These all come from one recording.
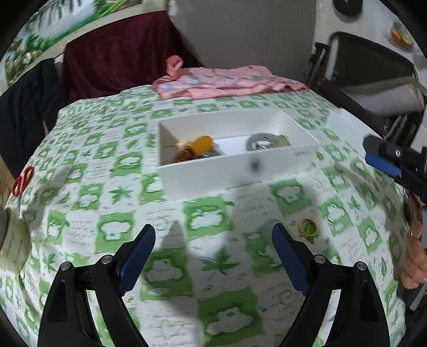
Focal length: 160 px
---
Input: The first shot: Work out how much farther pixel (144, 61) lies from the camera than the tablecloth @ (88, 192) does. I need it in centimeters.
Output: 23.3 cm
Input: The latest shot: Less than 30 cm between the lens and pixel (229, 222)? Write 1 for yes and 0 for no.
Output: 1
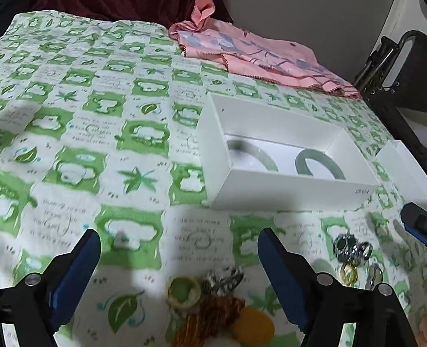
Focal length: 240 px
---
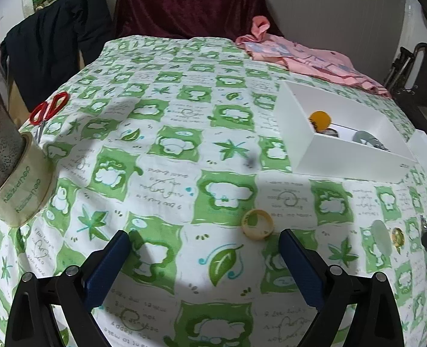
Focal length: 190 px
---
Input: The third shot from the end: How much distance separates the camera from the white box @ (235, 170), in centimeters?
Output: 15.9 cm
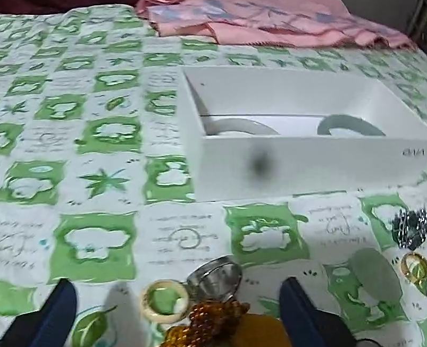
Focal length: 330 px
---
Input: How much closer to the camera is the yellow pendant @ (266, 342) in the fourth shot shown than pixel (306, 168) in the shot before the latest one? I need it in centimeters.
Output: 2.2 cm
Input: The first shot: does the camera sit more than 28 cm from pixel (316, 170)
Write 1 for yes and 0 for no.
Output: 0
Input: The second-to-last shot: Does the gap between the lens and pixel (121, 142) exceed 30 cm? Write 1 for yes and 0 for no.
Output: 0
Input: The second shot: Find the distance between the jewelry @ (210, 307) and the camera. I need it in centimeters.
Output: 11.6 cm
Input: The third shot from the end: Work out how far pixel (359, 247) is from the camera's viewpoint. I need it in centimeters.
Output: 19.0 cm
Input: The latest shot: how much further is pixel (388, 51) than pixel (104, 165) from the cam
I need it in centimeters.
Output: 31.7 cm
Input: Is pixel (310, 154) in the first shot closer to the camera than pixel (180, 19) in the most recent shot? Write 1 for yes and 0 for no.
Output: 1
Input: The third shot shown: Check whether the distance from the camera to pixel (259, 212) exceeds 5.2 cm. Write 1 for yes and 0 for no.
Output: 1
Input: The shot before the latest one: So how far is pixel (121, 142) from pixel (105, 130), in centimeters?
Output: 3.3 cm
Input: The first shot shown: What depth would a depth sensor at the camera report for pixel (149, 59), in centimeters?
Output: 39.7 cm
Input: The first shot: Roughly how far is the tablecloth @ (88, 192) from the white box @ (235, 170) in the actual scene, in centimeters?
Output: 18.1 cm
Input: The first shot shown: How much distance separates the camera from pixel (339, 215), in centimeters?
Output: 14.9 cm
